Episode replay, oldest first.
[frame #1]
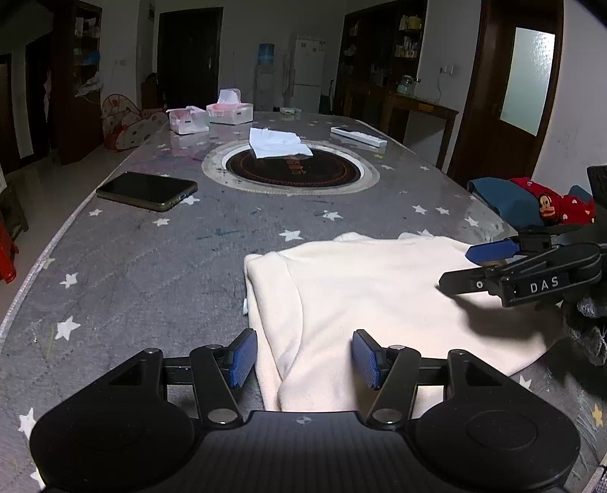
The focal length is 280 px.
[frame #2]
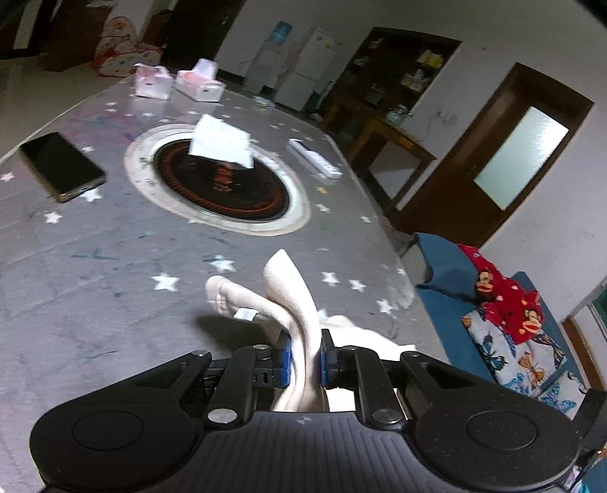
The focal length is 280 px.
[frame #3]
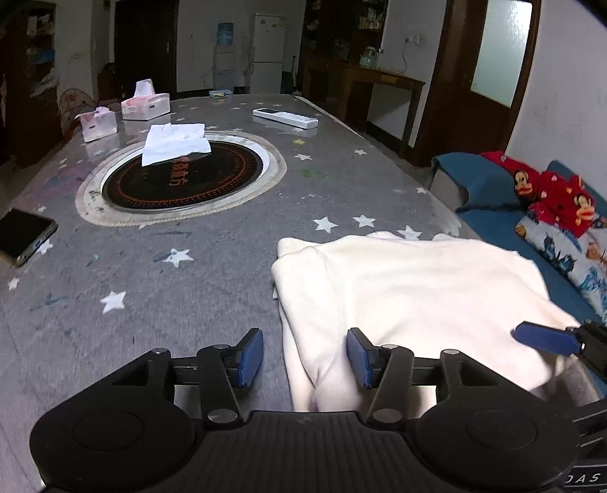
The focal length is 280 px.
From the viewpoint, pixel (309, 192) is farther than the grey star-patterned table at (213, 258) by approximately 9.7 cm.
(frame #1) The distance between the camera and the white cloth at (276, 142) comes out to 55.6 cm.
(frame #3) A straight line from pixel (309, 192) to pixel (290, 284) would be 17.2 cm long.
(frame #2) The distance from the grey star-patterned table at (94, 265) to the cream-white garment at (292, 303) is 19.0 cm.
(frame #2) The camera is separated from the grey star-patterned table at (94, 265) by 20.2 cm.
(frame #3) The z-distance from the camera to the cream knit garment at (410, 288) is 19.6 cm.
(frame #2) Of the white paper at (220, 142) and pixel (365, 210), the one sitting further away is pixel (365, 210).
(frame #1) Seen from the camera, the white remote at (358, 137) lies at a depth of 65.5 cm.
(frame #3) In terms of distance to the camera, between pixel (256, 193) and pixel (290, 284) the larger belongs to pixel (256, 193).
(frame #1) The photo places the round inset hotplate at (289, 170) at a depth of 45.2 cm.
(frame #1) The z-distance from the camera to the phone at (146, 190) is 33.1 cm.
